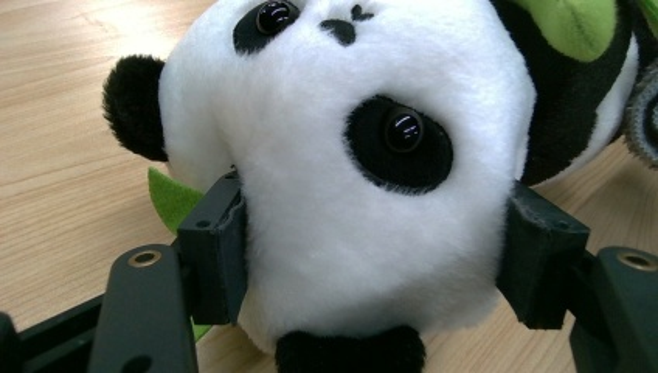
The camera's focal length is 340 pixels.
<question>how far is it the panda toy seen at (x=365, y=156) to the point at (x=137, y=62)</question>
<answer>About 77 millimeters</answer>
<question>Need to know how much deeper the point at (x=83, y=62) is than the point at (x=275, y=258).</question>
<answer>About 115 millimeters</answer>
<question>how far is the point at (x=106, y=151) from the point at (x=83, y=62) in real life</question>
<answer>About 72 millimeters</answer>
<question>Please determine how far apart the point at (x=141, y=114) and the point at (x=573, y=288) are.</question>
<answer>About 119 millimeters</answer>
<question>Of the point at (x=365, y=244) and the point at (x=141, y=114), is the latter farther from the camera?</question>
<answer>Yes</answer>
